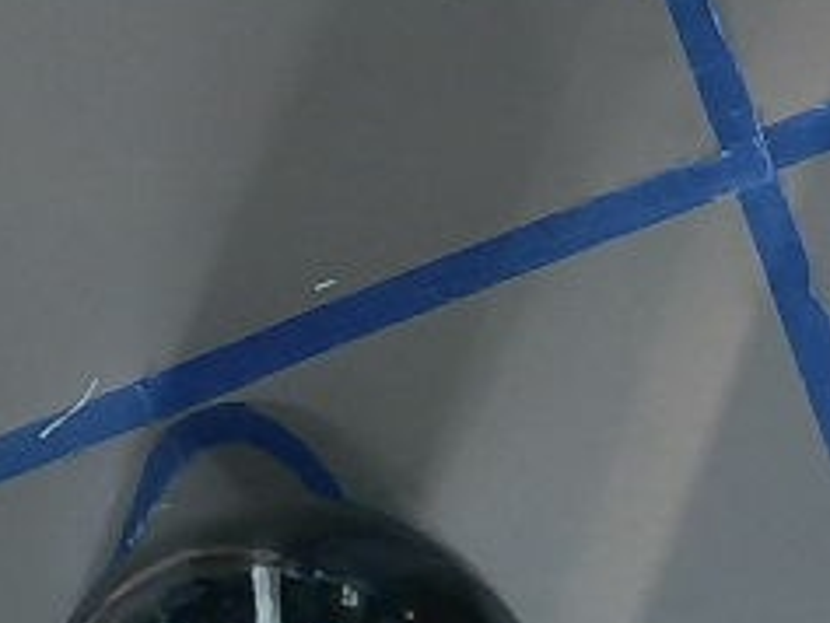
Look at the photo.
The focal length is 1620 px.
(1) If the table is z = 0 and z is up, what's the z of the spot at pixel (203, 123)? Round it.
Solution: Roughly 0 cm
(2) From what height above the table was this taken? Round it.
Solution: Roughly 36 cm
